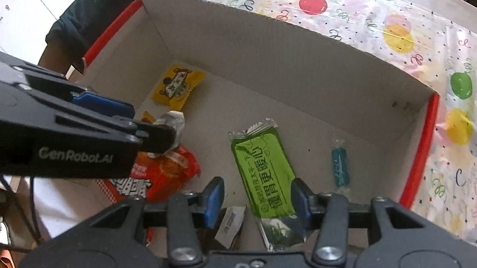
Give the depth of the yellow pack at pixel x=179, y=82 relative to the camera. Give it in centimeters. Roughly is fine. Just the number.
25
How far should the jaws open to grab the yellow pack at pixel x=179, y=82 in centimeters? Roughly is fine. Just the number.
5
